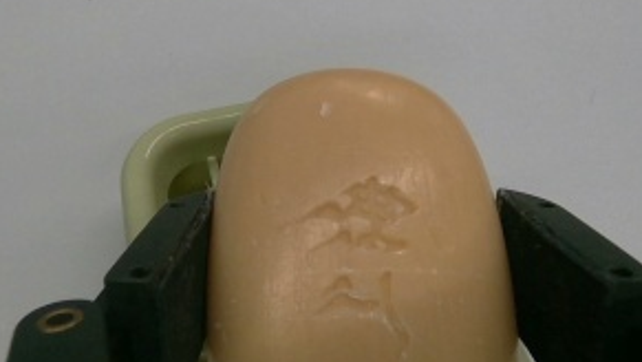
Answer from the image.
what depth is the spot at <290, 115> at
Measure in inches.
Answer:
3.6 inches.
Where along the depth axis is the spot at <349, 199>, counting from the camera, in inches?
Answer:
3.2 inches.
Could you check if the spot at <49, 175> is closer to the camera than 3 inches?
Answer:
No.
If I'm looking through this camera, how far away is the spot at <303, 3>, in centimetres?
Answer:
20.8 centimetres.
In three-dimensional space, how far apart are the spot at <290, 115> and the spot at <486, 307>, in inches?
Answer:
1.9 inches.
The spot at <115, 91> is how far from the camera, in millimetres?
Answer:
176 millimetres.
